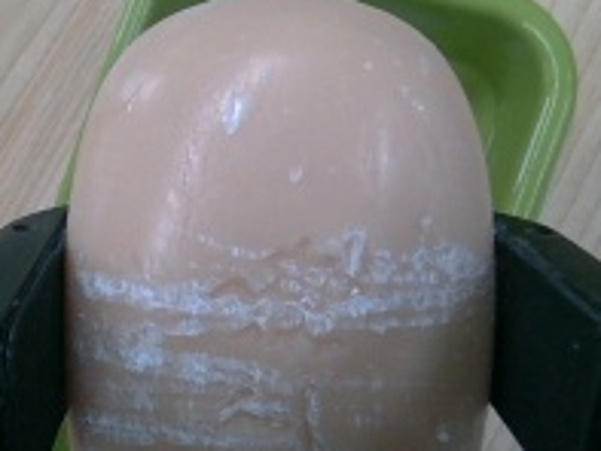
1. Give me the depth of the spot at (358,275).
~71 mm
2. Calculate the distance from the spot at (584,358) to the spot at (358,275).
~24 mm
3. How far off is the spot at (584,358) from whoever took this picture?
~72 mm
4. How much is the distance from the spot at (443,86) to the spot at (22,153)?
~131 mm
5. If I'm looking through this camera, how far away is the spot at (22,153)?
~174 mm
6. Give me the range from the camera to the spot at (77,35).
~176 mm
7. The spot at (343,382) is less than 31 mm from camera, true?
no
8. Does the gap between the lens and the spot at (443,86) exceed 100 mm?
no
